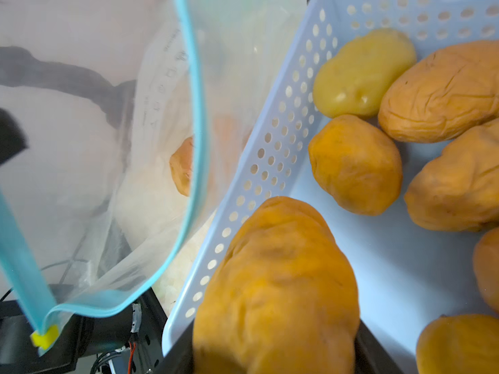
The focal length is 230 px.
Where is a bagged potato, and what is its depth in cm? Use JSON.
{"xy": [276, 321], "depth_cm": 6.5}
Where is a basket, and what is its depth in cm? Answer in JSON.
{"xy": [411, 264], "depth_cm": 18.0}
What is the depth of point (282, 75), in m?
0.20
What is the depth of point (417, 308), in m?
0.17
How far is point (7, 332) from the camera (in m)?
0.23
